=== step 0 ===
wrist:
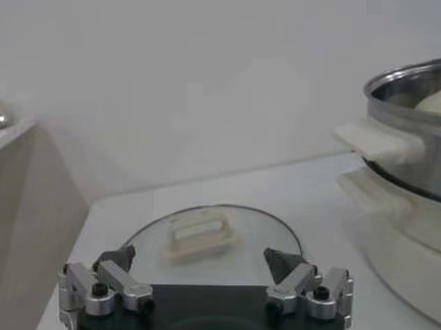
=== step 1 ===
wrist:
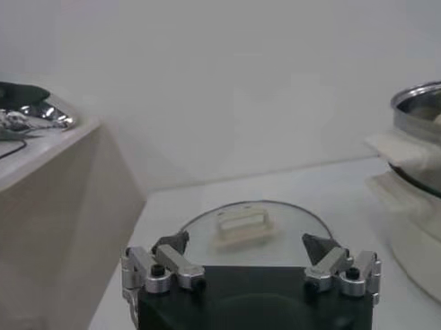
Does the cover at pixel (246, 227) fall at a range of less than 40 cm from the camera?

No

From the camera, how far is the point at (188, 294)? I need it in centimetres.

14.3 cm

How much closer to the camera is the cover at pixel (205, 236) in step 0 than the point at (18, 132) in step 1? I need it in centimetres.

13.8 cm

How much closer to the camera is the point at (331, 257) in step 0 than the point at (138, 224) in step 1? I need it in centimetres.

15.7 cm

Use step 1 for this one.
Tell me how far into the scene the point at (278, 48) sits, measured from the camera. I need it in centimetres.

61.2 cm

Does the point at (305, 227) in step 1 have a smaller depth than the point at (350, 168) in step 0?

Yes

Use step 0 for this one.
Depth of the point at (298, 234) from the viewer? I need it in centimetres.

51.8 cm

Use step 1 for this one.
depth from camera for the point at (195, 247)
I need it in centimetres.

51.2 cm

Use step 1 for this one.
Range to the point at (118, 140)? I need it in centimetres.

70.6 cm

